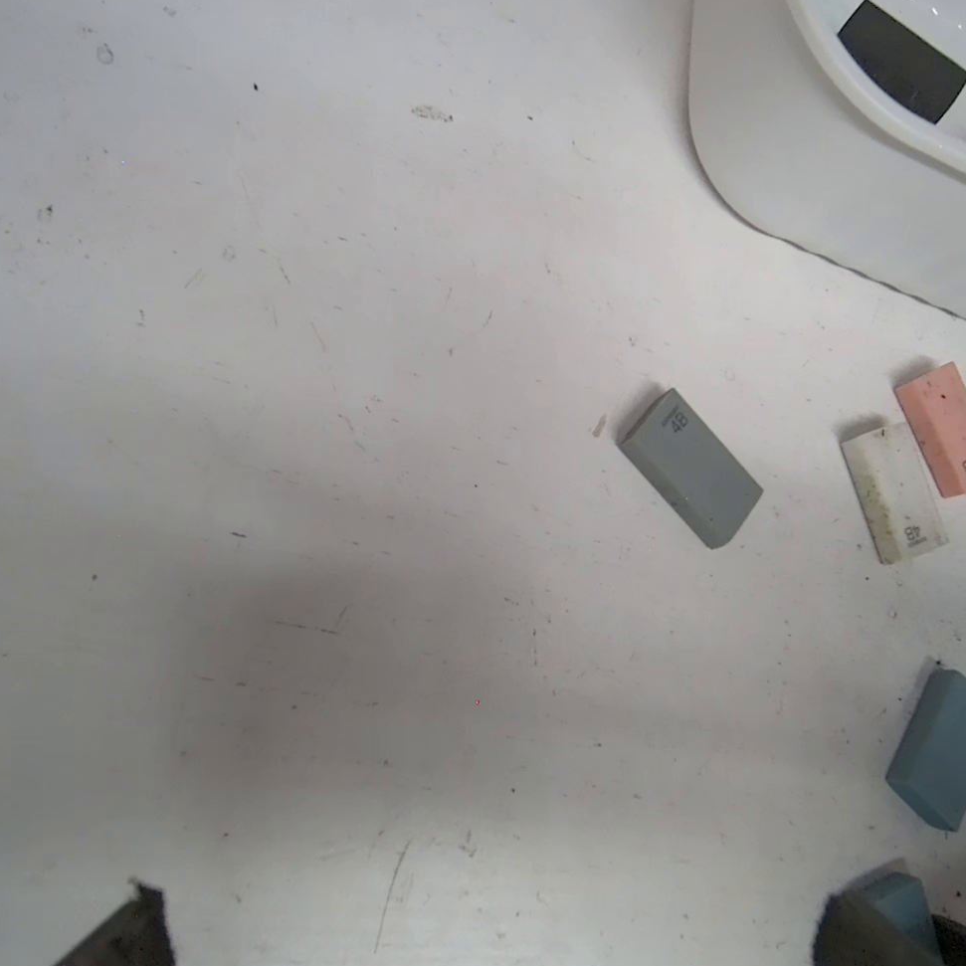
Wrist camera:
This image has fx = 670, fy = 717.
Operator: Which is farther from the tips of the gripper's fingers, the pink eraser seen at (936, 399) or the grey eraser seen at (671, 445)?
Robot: The pink eraser.
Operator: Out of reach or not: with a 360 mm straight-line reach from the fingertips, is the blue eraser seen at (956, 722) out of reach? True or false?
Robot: False.
